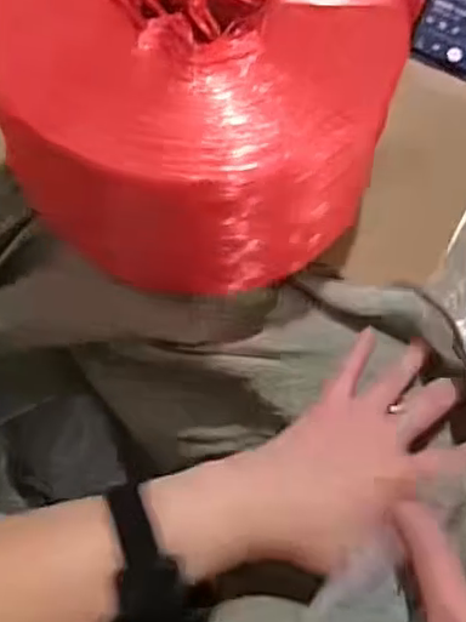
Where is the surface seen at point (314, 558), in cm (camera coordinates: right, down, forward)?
(4.1, 12.6, 38.3)

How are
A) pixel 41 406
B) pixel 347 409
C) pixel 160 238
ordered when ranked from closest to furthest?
pixel 347 409, pixel 160 238, pixel 41 406

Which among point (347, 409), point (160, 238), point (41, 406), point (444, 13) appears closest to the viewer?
point (347, 409)

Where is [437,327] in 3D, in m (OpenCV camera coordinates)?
(0.121, 0.009, 0.440)

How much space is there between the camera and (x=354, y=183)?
1.612ft

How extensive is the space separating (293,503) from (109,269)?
20.0 cm

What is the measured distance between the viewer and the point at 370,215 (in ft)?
1.913

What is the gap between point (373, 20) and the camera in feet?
1.435

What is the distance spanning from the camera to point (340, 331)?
0.478 m

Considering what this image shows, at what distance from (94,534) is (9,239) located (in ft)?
0.845

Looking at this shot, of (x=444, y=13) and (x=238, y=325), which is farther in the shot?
(x=444, y=13)

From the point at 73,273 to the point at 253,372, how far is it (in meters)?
0.146

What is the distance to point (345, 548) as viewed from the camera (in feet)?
1.260

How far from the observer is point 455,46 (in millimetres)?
581

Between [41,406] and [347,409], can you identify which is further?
[41,406]

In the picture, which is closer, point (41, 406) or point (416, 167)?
point (416, 167)

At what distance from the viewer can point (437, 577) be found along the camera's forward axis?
33.6 centimetres

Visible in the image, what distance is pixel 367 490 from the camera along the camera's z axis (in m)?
0.395

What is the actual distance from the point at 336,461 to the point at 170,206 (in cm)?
19.2

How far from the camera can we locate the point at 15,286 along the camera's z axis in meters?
0.534

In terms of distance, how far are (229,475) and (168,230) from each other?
17.0 centimetres

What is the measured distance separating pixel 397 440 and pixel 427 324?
0.074 metres

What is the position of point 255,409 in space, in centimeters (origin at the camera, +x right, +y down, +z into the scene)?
(1.4, 6.1, 46.8)
